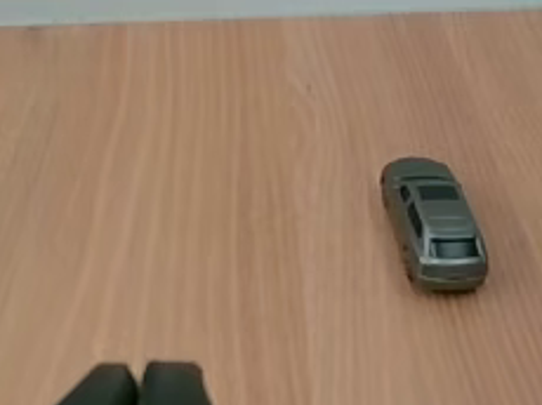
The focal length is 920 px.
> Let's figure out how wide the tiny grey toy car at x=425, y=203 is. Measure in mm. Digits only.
26
